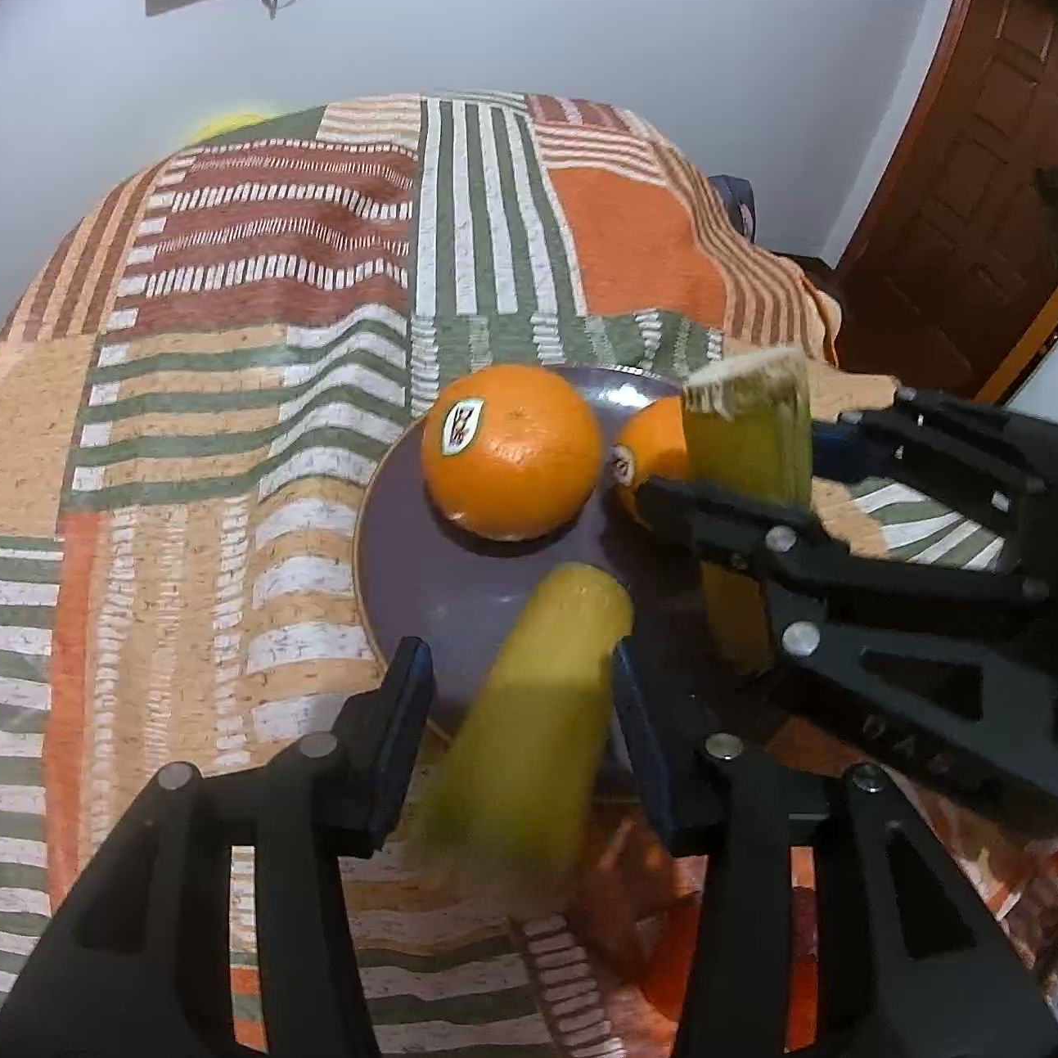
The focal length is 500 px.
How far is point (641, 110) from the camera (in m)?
0.954
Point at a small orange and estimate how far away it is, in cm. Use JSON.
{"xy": [509, 443], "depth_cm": 16.3}
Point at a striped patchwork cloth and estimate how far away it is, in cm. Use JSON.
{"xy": [123, 587], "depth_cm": 16.6}
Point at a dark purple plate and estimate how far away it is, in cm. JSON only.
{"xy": [436, 583], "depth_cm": 17.9}
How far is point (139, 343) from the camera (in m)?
0.200
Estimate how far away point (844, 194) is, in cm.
137.8
